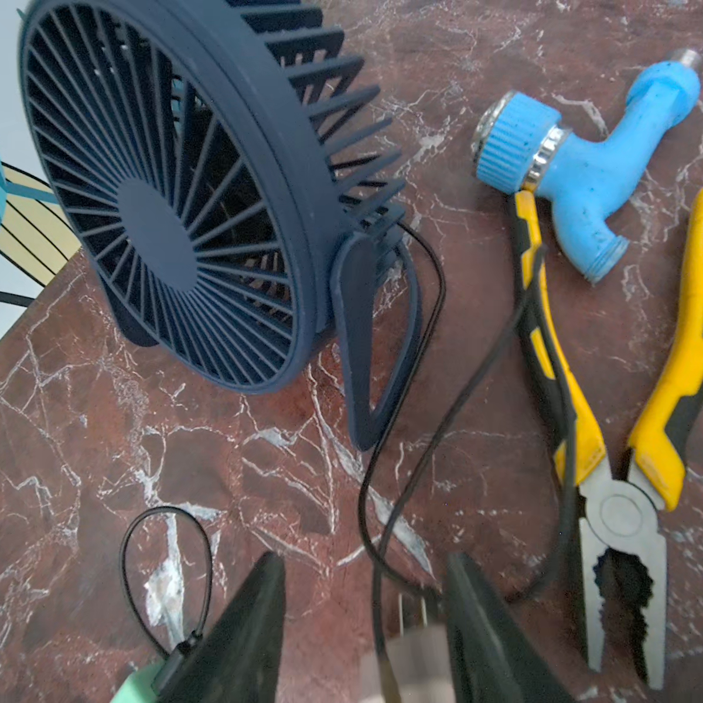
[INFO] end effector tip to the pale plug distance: 0.080 metres.
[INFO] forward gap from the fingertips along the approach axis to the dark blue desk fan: 0.066 metres.
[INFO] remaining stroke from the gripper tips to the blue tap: 0.123 metres.
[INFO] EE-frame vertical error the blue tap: Up: 0.080 metres.
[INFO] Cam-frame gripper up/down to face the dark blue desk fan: Up.
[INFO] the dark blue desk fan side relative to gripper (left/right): Left.
